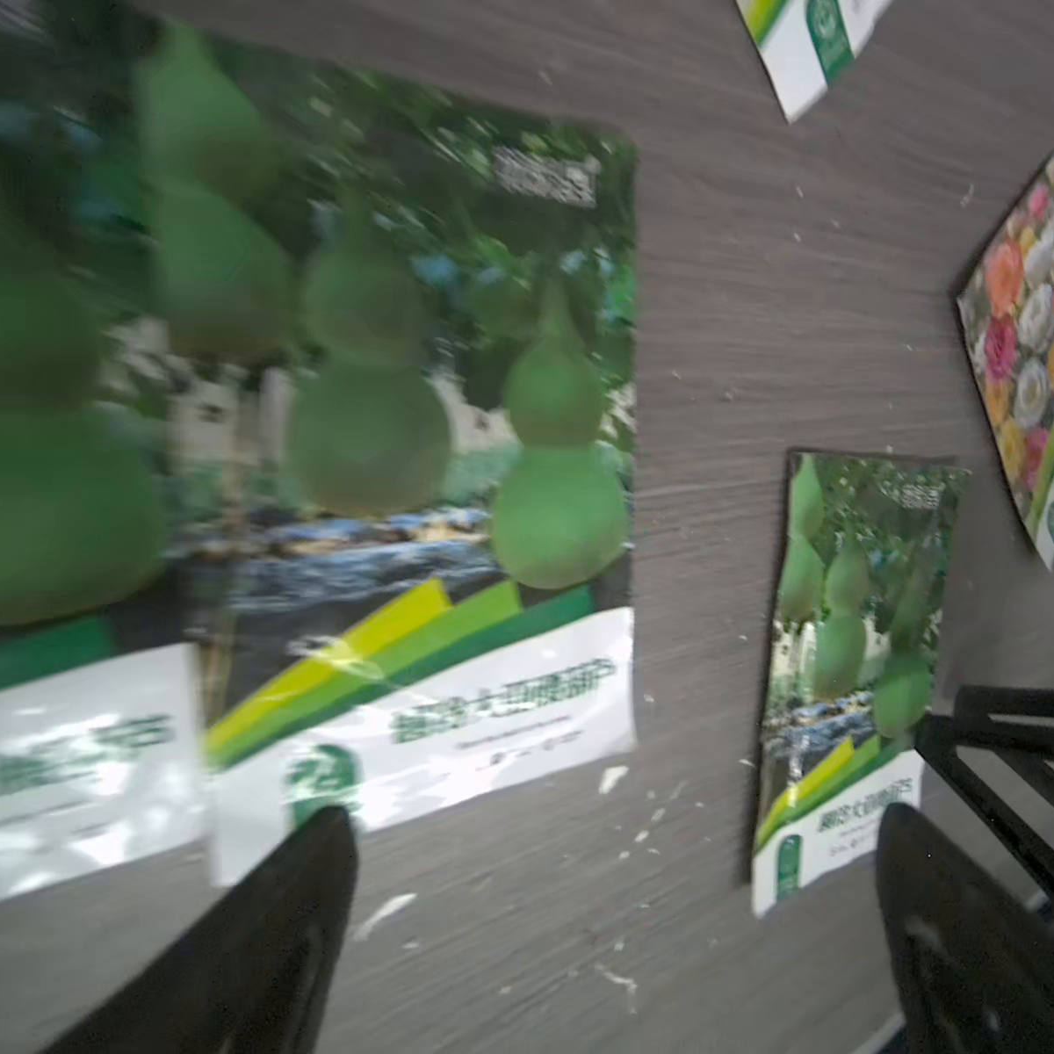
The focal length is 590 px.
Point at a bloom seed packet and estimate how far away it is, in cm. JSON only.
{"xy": [1023, 309], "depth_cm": 28.9}
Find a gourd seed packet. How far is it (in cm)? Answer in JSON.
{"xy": [871, 510], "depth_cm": 24.9}
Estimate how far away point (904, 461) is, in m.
0.257
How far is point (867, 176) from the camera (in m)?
0.221
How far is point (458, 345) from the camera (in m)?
0.149
